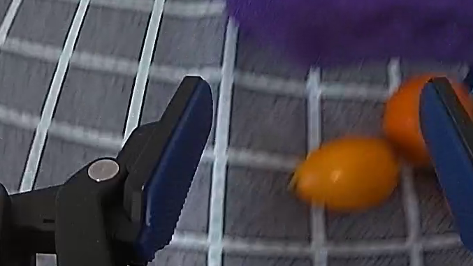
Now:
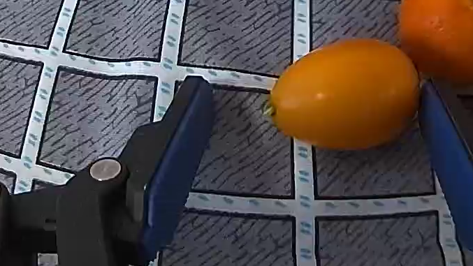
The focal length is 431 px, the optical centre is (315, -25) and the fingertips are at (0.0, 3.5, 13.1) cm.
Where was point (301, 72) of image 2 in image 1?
[315, 159]
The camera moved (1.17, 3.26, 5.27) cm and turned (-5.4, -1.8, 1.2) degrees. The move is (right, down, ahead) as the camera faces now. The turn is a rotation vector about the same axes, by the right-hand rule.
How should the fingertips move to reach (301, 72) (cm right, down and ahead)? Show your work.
In image 1: (315, 159)
Lens distortion: too large to triangulate
Estimated depth ≈ 11.2 cm
Right of the camera = (x − centre x) × depth / focal length = (301 − 315) × 11.2 / 431 = -0.4 cm
Down from the camera = (y − centre y) × depth / focal length = (72 − (-25)) × 11.2 / 431 = 2.5 cm
From the fingertips = (right, down, depth) − fingertips = (-0.4, 2.5, 11.2) − (0.0, 3.5, 13.1) = (-0.4, -1.0, -1.9) cm
Between the fingers? maybe
